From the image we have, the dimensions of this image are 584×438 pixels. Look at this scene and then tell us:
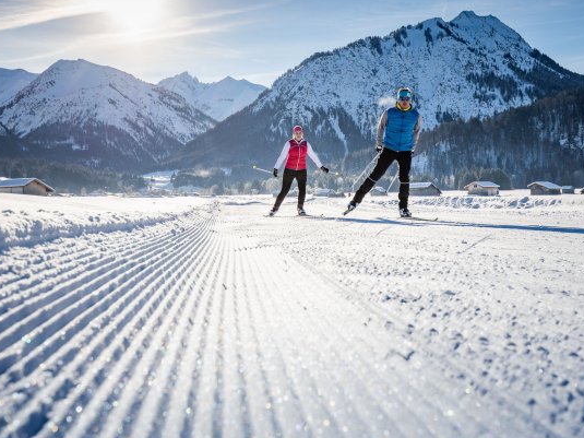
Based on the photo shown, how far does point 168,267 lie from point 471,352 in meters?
3.17

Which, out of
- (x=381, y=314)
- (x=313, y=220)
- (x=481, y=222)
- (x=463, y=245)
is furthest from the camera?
(x=313, y=220)

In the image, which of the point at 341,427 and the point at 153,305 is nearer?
the point at 341,427

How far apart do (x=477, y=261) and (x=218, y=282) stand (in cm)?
219

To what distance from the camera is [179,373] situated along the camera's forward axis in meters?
1.69

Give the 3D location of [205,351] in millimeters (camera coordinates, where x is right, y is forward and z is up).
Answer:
(-377, 1882, -590)

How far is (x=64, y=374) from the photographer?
1.68 m

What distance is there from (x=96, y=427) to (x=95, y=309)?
1219 mm

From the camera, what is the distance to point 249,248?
568 cm

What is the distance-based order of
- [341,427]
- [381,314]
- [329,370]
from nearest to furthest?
[341,427] < [329,370] < [381,314]

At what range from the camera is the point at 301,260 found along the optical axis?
164 inches

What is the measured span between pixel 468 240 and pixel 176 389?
404 cm

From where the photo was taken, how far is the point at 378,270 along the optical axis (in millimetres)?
3238

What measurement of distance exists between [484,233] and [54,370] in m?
5.14

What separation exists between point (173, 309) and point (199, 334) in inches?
22.1

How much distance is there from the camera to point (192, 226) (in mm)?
9893

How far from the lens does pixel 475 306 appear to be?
6.91 ft

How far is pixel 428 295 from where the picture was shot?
7.89 feet

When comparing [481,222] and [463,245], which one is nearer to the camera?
[463,245]

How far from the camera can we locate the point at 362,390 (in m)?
1.46

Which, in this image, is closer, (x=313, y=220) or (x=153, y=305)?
(x=153, y=305)

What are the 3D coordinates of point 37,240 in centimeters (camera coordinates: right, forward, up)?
(-205, 354, -17)

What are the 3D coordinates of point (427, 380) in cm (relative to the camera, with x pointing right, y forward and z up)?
(50, 146, -59)
